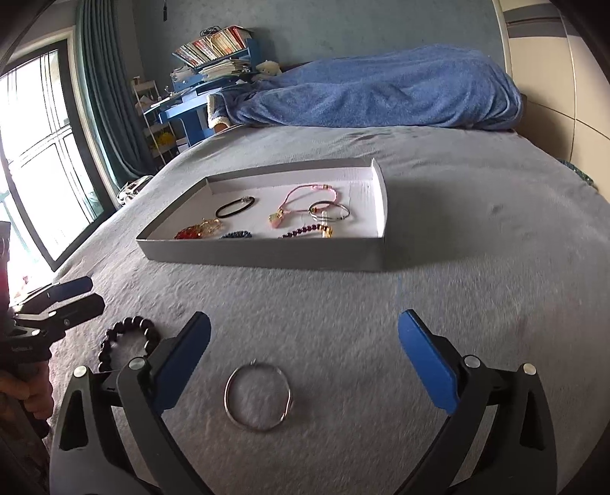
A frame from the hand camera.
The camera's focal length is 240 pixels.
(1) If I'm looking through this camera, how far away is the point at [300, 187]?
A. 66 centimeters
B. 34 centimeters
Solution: B.
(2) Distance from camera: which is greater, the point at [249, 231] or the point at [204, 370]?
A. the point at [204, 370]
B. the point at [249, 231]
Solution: B.
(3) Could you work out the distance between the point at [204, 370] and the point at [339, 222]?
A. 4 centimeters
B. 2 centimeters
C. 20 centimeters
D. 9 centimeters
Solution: C.
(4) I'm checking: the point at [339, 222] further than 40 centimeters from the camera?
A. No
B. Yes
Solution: A.
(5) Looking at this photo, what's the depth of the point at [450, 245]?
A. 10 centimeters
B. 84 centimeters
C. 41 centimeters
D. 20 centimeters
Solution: D.
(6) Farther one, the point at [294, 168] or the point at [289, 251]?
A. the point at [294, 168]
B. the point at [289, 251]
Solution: A.
